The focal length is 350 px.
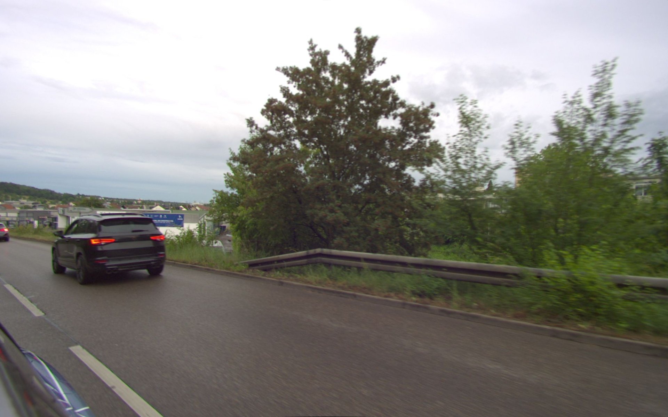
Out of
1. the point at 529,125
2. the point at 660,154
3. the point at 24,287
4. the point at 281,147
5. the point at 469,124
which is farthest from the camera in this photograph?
the point at 281,147

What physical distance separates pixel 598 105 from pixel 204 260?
9.86m

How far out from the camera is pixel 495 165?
6680 millimetres

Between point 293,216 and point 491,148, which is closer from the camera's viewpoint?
point 491,148

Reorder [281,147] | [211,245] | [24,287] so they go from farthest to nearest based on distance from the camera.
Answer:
[211,245] > [281,147] > [24,287]

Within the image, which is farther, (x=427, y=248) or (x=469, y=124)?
(x=427, y=248)

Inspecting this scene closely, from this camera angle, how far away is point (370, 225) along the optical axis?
9.05 metres

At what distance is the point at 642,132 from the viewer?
5.78 meters

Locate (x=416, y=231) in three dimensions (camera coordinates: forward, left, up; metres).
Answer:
(10.39, -2.64, -0.72)

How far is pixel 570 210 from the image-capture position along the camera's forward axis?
6743 mm

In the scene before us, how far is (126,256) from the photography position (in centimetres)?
685

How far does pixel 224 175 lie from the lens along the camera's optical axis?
18.2 metres

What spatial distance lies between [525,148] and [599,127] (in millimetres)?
1119

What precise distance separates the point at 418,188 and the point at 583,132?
4367 millimetres

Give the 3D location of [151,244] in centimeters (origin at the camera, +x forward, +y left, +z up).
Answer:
(712, 365, -75)

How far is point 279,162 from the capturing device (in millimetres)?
9117

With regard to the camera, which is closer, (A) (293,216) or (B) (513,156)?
(B) (513,156)

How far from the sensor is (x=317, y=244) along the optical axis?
12264 mm

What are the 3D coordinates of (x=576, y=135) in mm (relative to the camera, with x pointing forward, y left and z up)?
(5715, -4075, 1159)

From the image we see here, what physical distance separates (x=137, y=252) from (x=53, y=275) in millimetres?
4438

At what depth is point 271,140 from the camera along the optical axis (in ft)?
34.4

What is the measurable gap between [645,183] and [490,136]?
237 cm

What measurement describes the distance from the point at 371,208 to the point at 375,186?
40.8 inches
